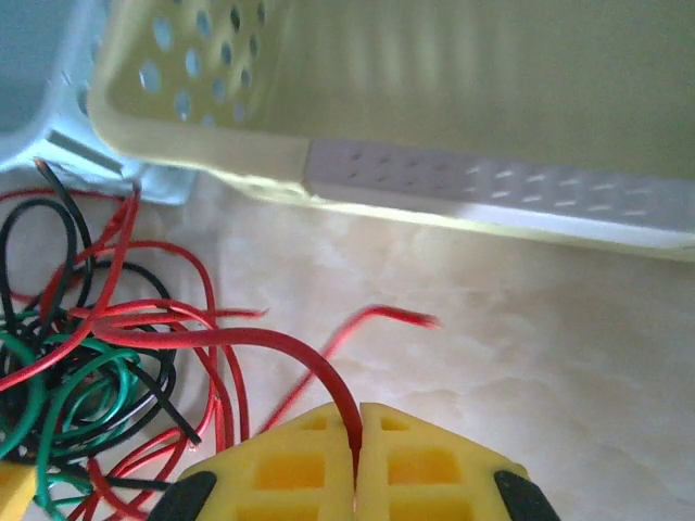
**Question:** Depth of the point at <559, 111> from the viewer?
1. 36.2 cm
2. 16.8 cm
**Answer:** 2

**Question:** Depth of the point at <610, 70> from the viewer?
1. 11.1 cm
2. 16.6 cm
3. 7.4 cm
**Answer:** 2

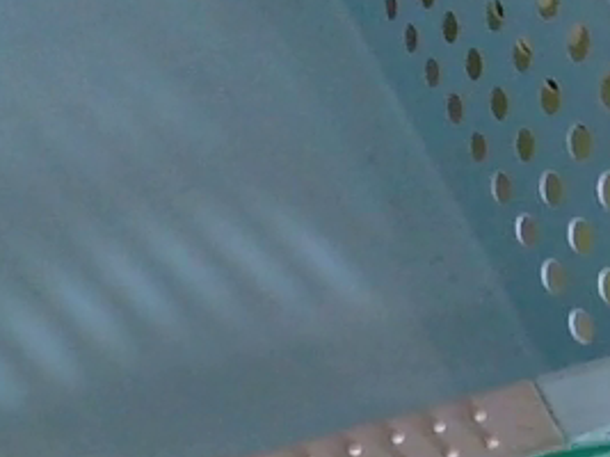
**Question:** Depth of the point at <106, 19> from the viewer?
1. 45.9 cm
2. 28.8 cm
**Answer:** 2

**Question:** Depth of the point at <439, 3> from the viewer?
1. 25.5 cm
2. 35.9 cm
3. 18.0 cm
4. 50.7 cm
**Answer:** 1

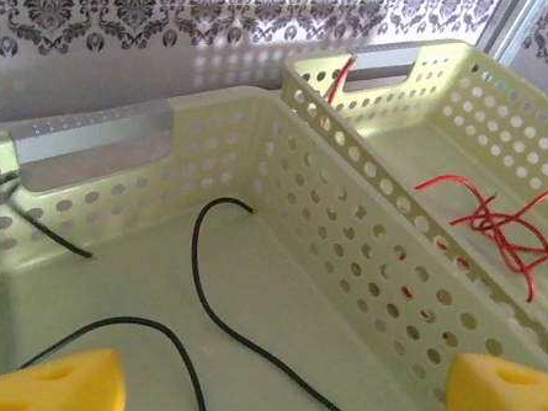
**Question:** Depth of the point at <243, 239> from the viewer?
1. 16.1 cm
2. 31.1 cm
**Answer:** 2

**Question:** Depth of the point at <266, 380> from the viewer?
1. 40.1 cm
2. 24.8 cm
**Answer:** 2

